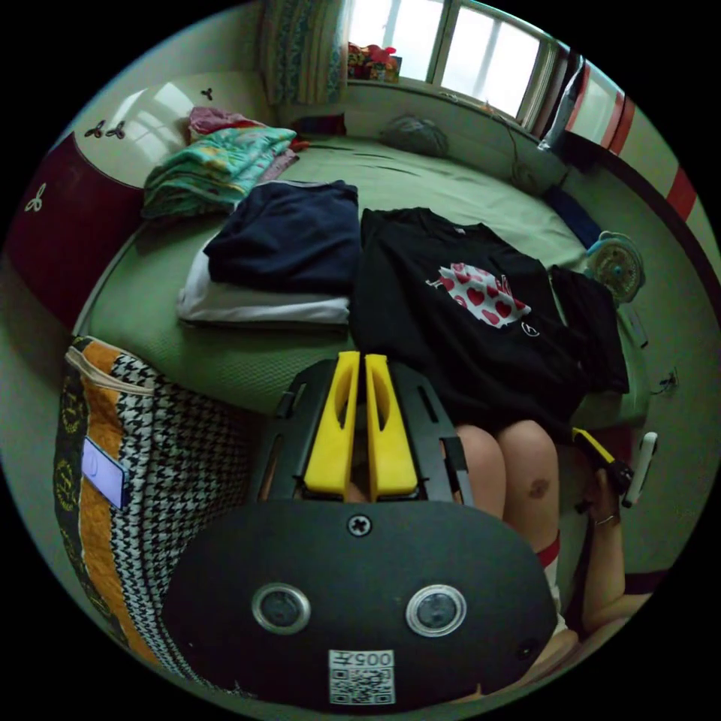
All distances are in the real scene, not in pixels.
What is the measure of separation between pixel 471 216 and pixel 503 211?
1.252ft

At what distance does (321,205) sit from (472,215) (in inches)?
24.36

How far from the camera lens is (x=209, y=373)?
0.361 metres

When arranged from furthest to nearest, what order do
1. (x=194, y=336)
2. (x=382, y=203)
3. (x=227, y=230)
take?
(x=382, y=203), (x=194, y=336), (x=227, y=230)

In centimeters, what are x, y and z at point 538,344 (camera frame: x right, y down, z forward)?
(45.3, -5.6, 43.4)

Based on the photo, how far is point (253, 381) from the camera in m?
0.371

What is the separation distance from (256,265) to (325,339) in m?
0.189

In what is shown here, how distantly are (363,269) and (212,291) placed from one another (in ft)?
0.991

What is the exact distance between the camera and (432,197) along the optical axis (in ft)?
2.204

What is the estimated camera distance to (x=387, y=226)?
0.504 m

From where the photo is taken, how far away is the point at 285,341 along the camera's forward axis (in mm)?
385

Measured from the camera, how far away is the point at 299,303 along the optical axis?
379mm

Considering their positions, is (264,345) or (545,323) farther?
(545,323)

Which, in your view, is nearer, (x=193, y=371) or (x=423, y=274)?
(x=193, y=371)

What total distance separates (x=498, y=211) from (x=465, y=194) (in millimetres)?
183

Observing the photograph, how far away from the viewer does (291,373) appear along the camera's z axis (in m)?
0.377

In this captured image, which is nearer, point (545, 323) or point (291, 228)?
point (291, 228)

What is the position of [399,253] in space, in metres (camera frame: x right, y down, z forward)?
(0.080, -0.254, 0.435)

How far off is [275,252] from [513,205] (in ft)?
4.642

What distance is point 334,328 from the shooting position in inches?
15.34

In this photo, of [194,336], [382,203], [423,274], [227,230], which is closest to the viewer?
[227,230]

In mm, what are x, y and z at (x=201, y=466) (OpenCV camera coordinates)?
(-476, 293, 471)

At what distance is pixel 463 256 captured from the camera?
1.706 ft
